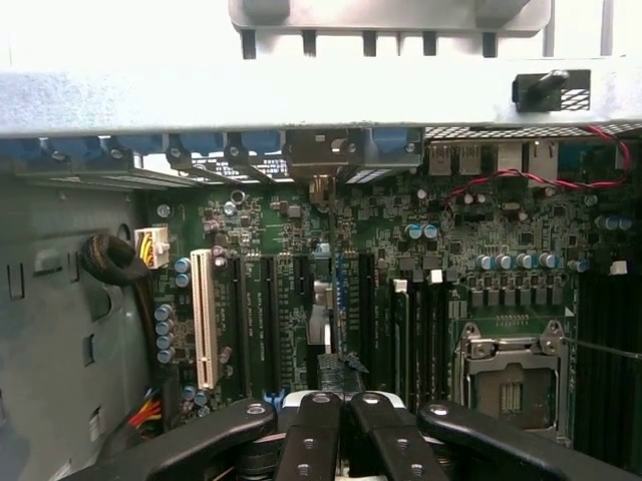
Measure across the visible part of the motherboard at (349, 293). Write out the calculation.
Physical size ≈ 27.3 cm
Endpoints: (155, 293), (578, 293)
Size in pixels = 578 - 155 = 423 px
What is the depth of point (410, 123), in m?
0.097
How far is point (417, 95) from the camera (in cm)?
9.6
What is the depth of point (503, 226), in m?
0.251
